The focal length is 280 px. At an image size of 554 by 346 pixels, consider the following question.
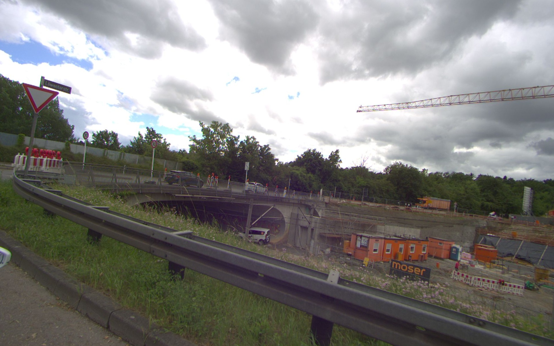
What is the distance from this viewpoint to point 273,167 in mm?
60399

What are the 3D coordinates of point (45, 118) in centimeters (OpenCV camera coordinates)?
(-3645, -937, 4453)

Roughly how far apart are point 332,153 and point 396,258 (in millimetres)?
41250

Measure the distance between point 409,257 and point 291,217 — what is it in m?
16.6

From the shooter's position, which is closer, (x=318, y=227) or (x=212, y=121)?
(x=318, y=227)

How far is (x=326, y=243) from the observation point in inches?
1472

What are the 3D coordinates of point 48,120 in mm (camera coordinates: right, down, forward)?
(-35632, -9044, 44158)

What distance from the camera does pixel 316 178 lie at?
64660 mm

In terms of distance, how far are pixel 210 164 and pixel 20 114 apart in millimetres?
28421

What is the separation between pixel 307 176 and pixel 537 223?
54.3 m

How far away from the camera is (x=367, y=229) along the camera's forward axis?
41322 millimetres

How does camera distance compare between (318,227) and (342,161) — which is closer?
(318,227)

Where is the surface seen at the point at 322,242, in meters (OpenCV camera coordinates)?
(5.76, 7.82, 37.10)

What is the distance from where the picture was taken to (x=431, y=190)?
78.3m

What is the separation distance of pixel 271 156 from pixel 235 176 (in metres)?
11.7

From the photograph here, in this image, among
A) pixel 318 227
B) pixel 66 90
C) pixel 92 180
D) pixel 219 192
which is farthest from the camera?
pixel 318 227

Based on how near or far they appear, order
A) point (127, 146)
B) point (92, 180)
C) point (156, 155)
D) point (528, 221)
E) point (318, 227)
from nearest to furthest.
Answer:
point (92, 180), point (318, 227), point (156, 155), point (127, 146), point (528, 221)

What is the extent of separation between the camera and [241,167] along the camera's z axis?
2012 inches

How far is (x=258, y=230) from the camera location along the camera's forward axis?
35.1 metres

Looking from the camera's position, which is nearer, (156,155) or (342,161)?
(156,155)

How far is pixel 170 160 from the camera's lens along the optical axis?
139ft

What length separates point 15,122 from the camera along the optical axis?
4029cm

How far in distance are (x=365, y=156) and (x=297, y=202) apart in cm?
4361
